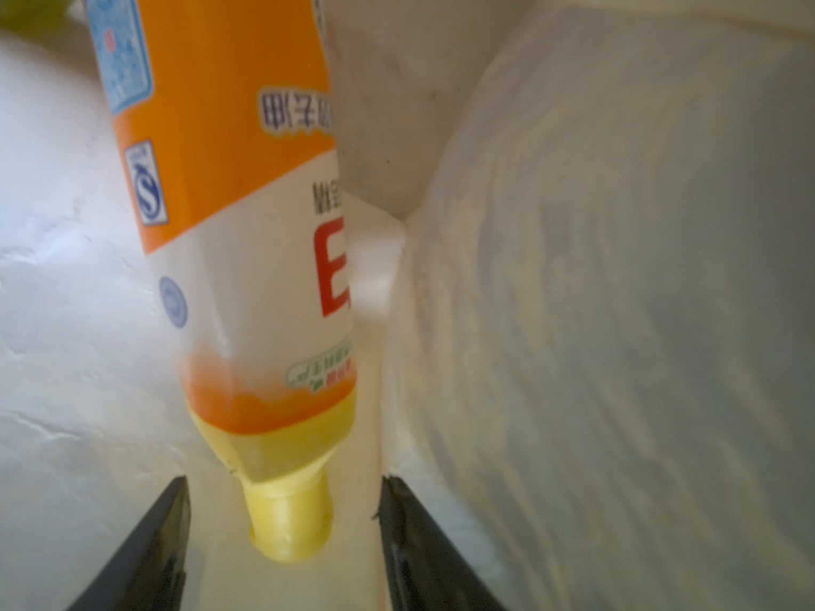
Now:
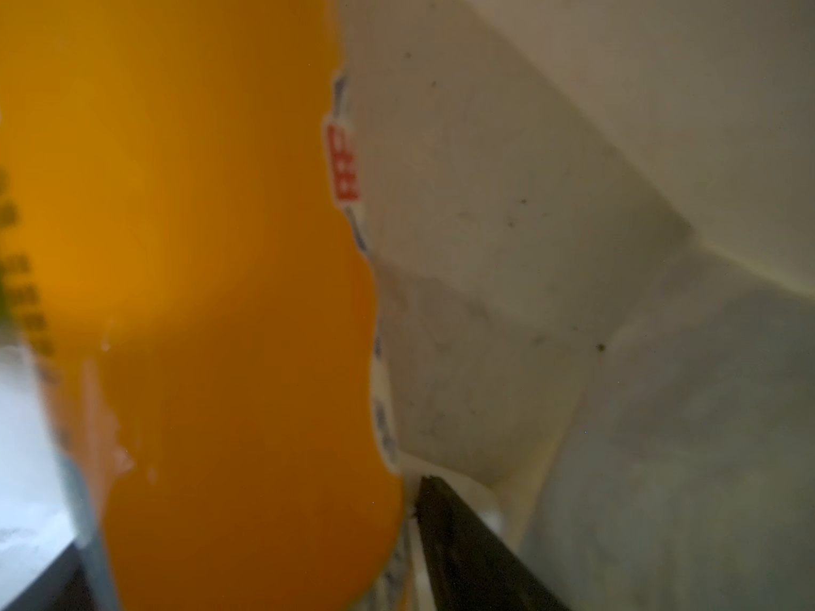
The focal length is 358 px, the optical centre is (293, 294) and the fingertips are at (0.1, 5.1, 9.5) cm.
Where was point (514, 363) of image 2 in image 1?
[417, 117]
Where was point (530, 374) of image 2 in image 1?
[428, 128]
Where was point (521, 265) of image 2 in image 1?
[425, 31]
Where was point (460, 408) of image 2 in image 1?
[379, 157]
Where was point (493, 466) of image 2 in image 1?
[401, 207]
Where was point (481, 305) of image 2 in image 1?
[395, 59]
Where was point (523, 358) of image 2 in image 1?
[424, 113]
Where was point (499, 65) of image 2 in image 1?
out of view
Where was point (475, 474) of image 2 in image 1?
[390, 210]
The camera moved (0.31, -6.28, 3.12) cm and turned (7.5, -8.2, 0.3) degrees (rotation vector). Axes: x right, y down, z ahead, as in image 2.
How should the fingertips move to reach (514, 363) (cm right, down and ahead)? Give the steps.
In image 1: (417, 117)
Lens distortion: small, but non-square pixels can throw off triangulation
Depth ≈ 10.2 cm
Right of the camera = (x - centre x) · depth / focal length = (514 - 293) · 10.2 / 358 = 6.3 cm
Down from the camera = (y - centre y) · depth / focal length = (363 - 294) · 10.2 / 358 = 2.0 cm
From the fingertips = (right, down, depth) - fingertips = (6.3, 2.0, 10.2) - (0.1, 5.1, 9.5) = (6.2, -3.1, 0.7) cm
Is that point where the fingertips would close? no
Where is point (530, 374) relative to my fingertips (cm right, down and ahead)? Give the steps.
In image 1: (428, 128)
Lens distortion: small, but non-square pixels can throw off triangulation
Depth ≈ 10.3 cm
Right of the camera = (x - centre x) · depth / focal length = (530 - 293) · 10.3 / 358 = 6.8 cm
Down from the camera = (y - centre y) · depth / focal length = (374 - 294) · 10.3 / 358 = 2.3 cm
From the fingertips = (right, down, depth) - fingertips = (6.8, 2.3, 10.3) - (0.1, 5.1, 9.5) = (6.7, -2.8, 0.8) cm
Is that point where the fingertips would close? no
